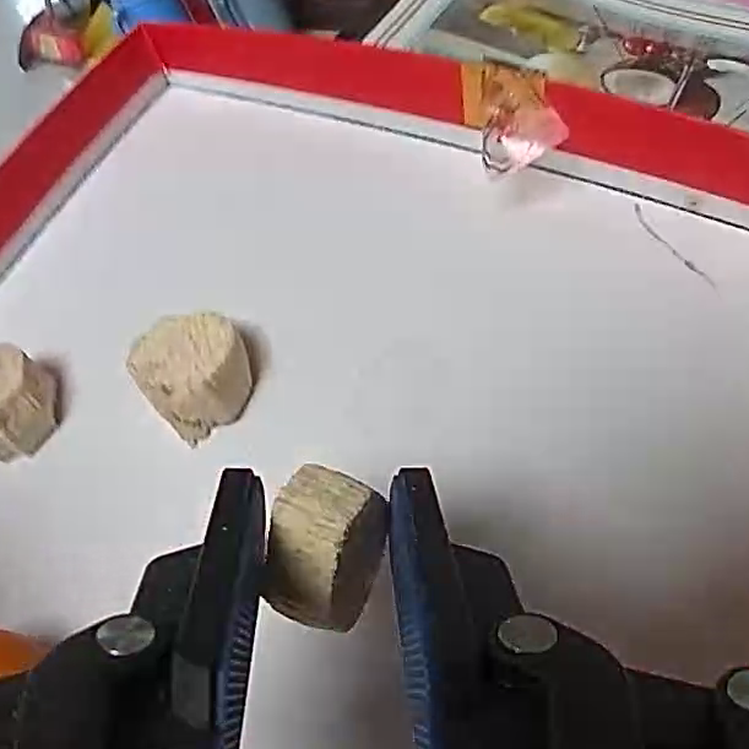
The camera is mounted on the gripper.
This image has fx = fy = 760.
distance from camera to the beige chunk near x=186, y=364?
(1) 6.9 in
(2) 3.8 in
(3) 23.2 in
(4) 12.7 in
1
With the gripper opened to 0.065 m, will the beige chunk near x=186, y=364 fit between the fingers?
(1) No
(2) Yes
2
